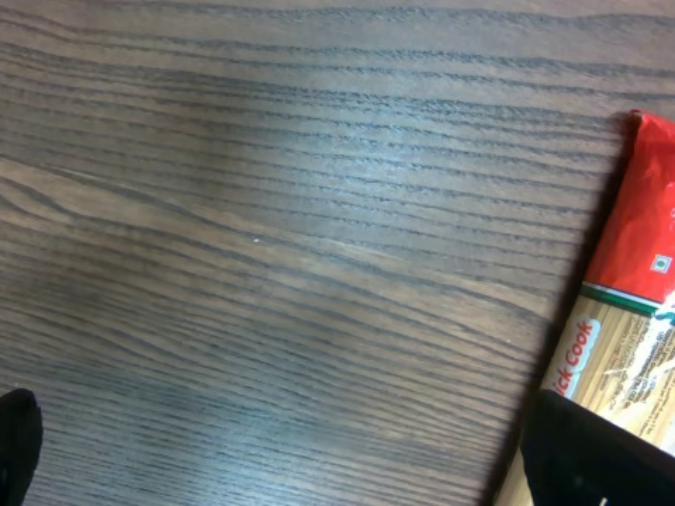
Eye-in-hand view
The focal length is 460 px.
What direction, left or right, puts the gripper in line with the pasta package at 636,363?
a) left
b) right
b
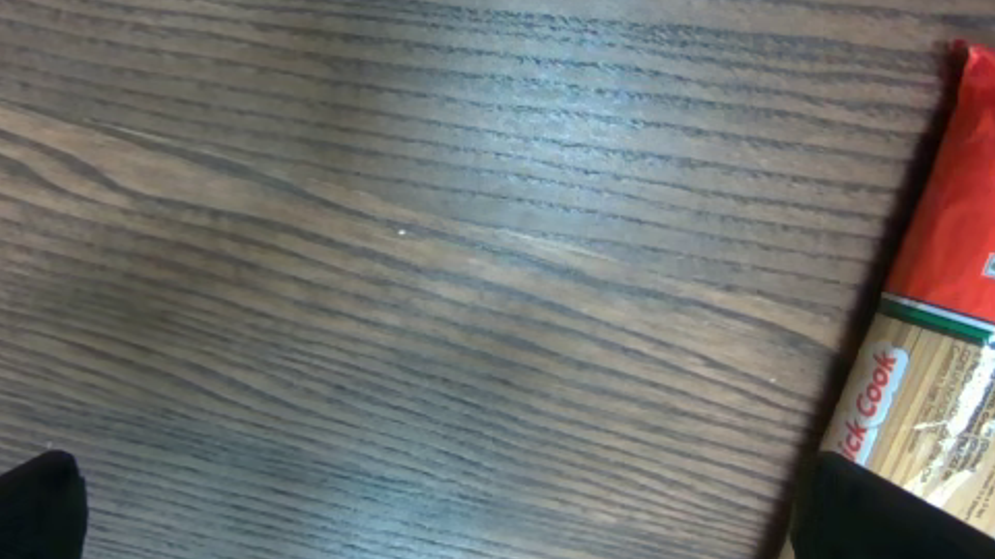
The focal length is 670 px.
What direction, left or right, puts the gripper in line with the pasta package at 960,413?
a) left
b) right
b
